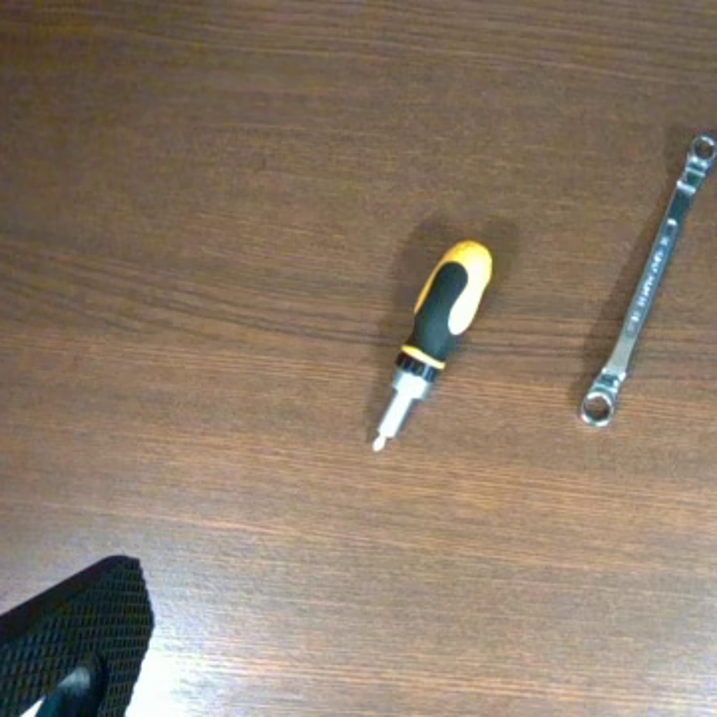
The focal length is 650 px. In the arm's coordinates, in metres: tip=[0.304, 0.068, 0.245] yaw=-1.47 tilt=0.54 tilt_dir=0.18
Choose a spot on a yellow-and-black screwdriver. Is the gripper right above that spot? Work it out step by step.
Yellow-and-black screwdriver: pixel (449, 297)
Where the gripper would land: (475, 463)
Error right in the picture ≈ -0.015 m
Error up in the picture ≈ 0.085 m
Picture right, in the arm's axes = (cos(yaw), sin(yaw)) = (cos(-1.47), sin(-1.47)) = (0.101, -0.995)
Picture up, in the arm's axes = (-sin(yaw), cos(yaw)) = (0.995, 0.101)
Move = error right × picture right + error up × picture up = -0.015 × (0.101, -0.995) + 0.085 × (0.995, 0.101) = (0.083, 0.024) m
Goal = tip + move = (0.304, 0.068) + (0.083, 0.024) = (0.387, 0.092) m
Length of the move = √(0.083² + 0.024²) = 0.086 m
Lined up (within 0.02 m)? 0.086 ≥ 0.02, so no
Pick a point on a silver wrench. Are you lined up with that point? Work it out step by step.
Silver wrench: pixel (604, 391)
Where the gripper would land: (475, 463)
Error right in the picture ≈ 0.067 m
Error up in the picture ≈ 0.039 m
Picture right, in the arm's axes = (cos(yaw), sin(yaw)) = (cos(-1.47), sin(-1.47)) = (0.101, -0.995)
Picture up, in the arm's axes = (-sin(yaw), cos(yaw)) = (0.995, 0.101)
Move = error right × picture right + error up × picture up = 0.067 × (0.101, -0.995) + 0.039 × (0.995, 0.101) = (0.046, -0.063) m
Goal = tip + move = (0.304, 0.068) + (0.046, -0.063) = (0.350, 0.005) m
Length of the move = √(0.046² + (-0.063)²) = 0.078 m
Lined up (within 0.02 m)? 0.078 ≥ 0.02, so no
